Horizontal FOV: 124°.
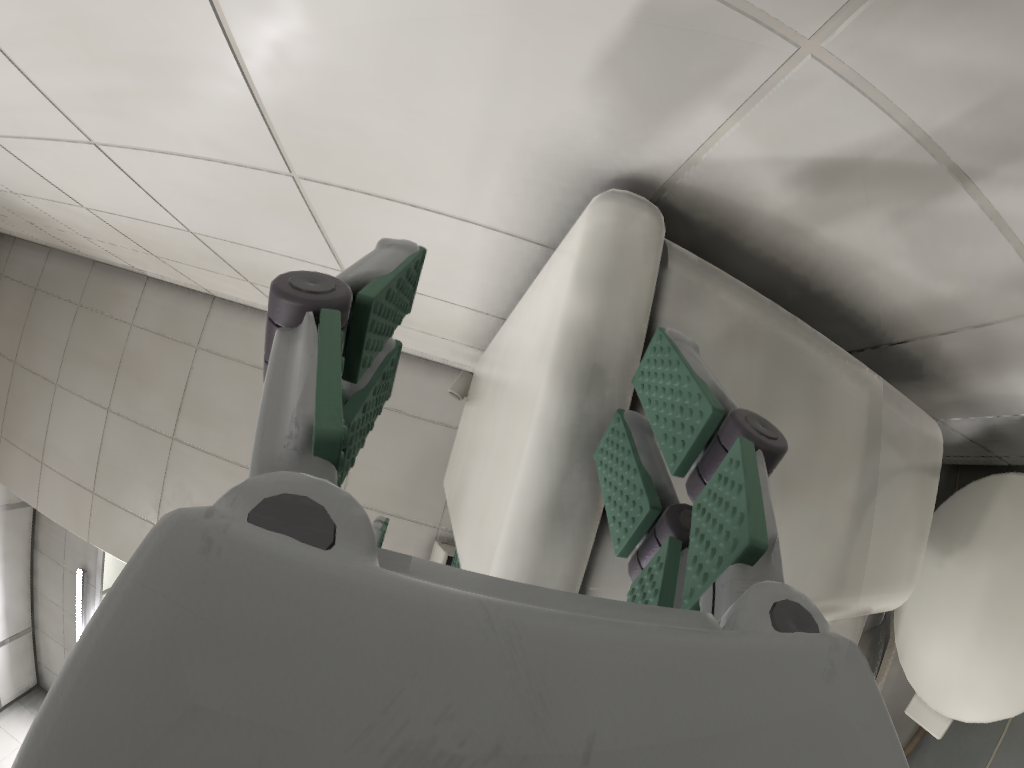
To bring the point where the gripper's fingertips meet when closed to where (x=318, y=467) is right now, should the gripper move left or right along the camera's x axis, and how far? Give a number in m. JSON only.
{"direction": "left", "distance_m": 0.024}

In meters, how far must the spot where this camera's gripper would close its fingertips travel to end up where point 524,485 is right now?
0.051

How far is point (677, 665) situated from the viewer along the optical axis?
0.113 ft

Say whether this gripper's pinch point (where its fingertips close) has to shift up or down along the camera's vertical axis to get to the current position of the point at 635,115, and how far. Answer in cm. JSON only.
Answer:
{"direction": "up", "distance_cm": 9.6}

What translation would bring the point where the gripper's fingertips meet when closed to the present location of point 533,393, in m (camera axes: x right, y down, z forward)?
(0.007, 0.004, 0.058)

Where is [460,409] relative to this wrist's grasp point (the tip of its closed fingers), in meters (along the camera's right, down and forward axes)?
(-0.101, 0.049, 0.777)

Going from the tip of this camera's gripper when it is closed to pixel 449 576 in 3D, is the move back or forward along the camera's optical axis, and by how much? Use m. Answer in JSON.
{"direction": "back", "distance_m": 0.086}

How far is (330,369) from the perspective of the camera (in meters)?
0.061

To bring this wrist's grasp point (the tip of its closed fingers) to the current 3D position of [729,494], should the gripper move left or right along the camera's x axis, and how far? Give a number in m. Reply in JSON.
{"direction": "right", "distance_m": 0.037}

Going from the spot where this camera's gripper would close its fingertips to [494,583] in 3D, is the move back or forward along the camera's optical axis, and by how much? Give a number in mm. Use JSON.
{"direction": "back", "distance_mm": 85}

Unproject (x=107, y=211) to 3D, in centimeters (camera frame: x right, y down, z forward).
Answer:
(-49.3, -21.0, 39.8)

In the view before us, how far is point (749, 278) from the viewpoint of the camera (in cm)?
23.6

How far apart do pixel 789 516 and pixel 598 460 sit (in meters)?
0.122

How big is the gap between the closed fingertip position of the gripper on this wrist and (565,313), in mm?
58

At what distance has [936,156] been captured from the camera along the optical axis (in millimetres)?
99

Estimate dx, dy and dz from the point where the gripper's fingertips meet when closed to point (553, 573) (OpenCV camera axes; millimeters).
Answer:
(13, 67, 29)

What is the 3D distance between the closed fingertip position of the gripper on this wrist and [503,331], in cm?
27.4

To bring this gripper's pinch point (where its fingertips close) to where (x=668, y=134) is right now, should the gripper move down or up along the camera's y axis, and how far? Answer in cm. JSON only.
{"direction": "up", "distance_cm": 9.2}

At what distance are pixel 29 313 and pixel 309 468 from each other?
1.395m

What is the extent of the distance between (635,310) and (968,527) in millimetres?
359
